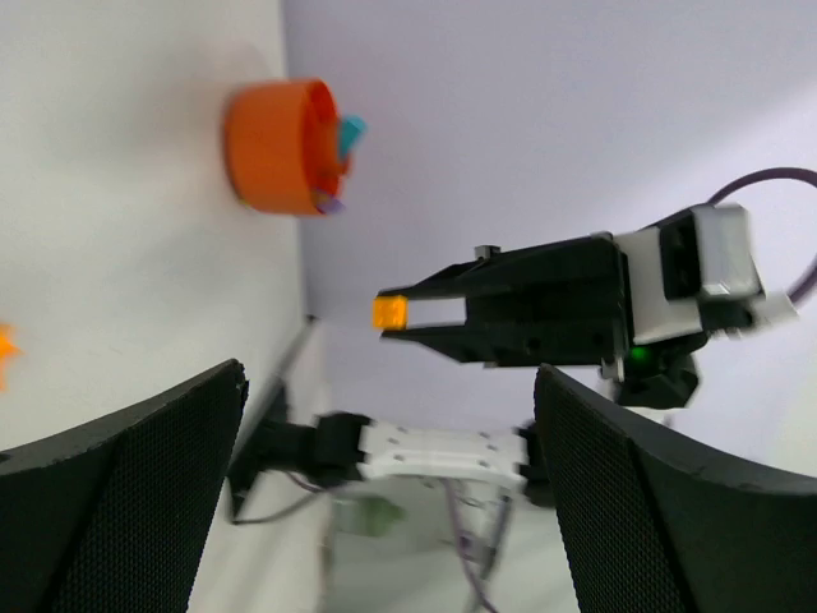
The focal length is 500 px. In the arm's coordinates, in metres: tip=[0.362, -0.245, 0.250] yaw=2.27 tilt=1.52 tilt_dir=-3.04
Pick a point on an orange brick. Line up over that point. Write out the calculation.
Orange brick: at (389, 313)
Where the gripper would land: left of the image
Gap right in the image ≈ 0.104 m
Gap up in the image ≈ 0.025 m
Image right, in the arm's axes = (cos(yaw), sin(yaw)) = (cos(2.27), sin(2.27)) = (-0.644, 0.765)
Image up, in the arm's axes = (-sin(yaw), cos(yaw)) = (-0.765, -0.644)
Move = gap right × image right + gap up × image up = 0.104 × (-0.644, 0.765) + 0.025 × (-0.765, -0.644) = (-0.086, 0.063) m
Goal = tip + move = (0.362, -0.245) + (-0.086, 0.063) = (0.276, -0.182) m
Length of the move = √((-0.086)² + 0.063²) = 0.107 m
Lined up to begin with (within 0.02 m)? 0.107 ≥ 0.02, so no
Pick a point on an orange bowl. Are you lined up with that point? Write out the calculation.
Orange bowl: at (275, 147)
Where the gripper would land: left of the image
Gap right in the image ≈ 0.322 m
Gap up in the image ≈ 0.210 m
Image right, in the arm's axes = (cos(yaw), sin(yaw)) = (cos(2.27), sin(2.27)) = (-0.644, 0.765)
Image up, in the arm's axes = (-sin(yaw), cos(yaw)) = (-0.765, -0.644)
Move = gap right × image right + gap up × image up = 0.322 × (-0.644, 0.765) + 0.210 × (-0.765, -0.644) = (-0.368, 0.111) m
Goal = tip + move = (0.362, -0.245) + (-0.368, 0.111) = (-0.006, -0.134) m
Length of the move = √((-0.368)² + 0.111²) = 0.384 m
Lined up (within 0.02 m)? 0.384 ≥ 0.02, so no
